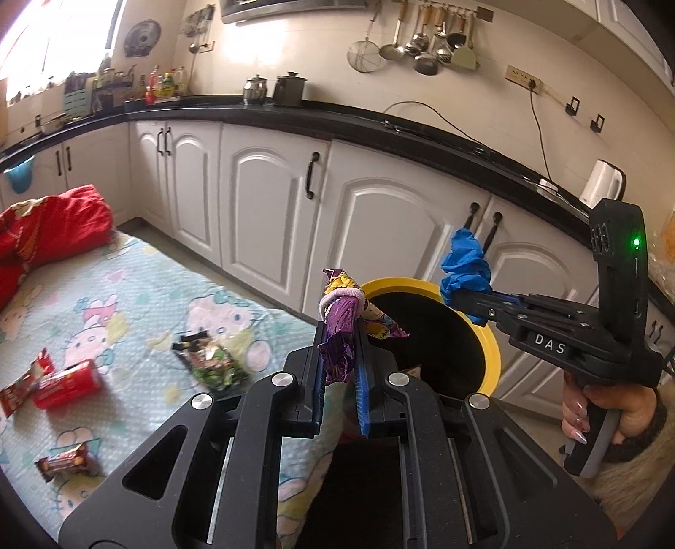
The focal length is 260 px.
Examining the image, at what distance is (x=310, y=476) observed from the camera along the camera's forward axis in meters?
0.16

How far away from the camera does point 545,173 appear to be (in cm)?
76.2

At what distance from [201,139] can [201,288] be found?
0.74 metres

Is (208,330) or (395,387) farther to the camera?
(208,330)

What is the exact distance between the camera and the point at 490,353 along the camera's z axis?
0.36 metres

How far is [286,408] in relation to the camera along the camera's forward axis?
6.8 cm

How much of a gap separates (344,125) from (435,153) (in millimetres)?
210

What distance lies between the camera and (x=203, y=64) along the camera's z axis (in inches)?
45.24

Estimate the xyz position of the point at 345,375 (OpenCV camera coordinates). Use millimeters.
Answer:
(4, 48, 112)

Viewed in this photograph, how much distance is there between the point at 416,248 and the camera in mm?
615

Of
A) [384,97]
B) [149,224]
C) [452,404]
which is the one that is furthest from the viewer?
[149,224]

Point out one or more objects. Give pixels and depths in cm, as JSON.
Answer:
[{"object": "bin", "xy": [492, 359], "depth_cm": 34.4}]

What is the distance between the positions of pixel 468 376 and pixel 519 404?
0.61 meters

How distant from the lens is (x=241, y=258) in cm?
92.9

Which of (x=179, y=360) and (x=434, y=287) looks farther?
(x=434, y=287)

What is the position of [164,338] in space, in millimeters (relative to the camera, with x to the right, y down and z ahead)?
(-178, 72, 218)

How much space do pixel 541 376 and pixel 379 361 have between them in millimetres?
888

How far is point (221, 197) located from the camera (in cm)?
82.5
